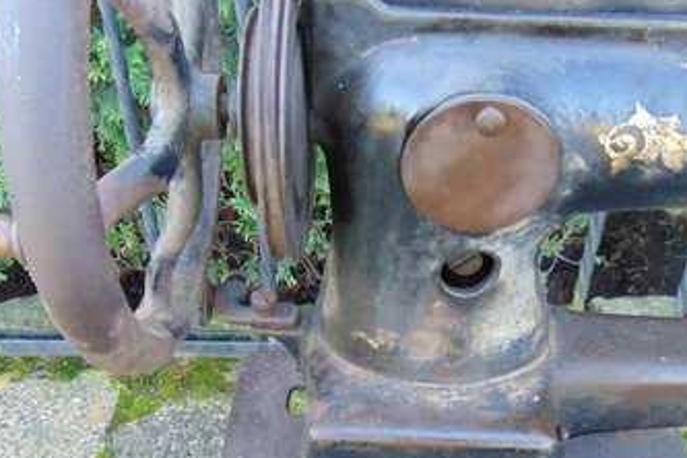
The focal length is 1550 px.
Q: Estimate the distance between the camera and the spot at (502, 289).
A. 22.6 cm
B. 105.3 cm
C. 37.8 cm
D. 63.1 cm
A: D
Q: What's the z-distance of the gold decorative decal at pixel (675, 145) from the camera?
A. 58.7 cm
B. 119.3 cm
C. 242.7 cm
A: A
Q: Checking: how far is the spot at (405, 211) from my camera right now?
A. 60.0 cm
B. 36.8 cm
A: A
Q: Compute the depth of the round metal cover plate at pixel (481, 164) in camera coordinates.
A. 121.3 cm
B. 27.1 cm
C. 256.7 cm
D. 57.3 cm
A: D
